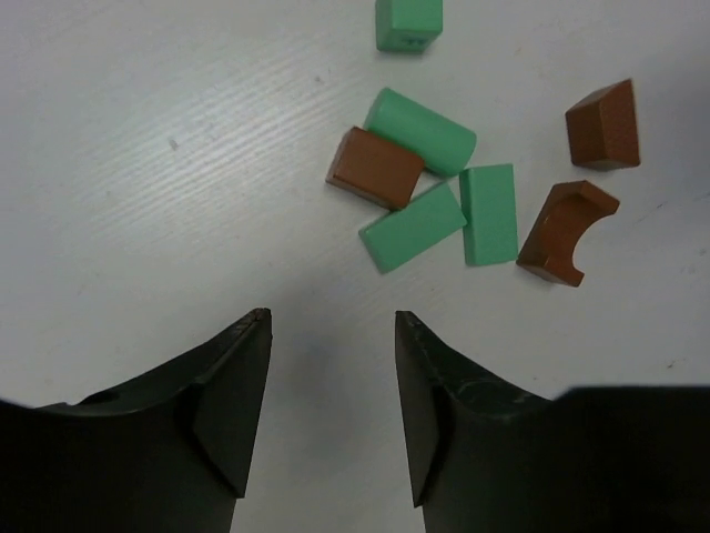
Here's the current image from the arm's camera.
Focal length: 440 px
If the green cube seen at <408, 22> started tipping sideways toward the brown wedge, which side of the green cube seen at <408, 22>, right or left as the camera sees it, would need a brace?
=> right
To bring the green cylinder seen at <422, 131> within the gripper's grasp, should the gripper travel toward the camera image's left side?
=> no
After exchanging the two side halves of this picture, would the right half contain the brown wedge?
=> no
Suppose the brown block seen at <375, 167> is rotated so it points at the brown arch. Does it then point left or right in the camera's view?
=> right
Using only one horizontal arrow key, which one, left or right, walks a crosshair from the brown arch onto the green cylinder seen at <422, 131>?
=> left
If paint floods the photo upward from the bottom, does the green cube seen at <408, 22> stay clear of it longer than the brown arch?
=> yes
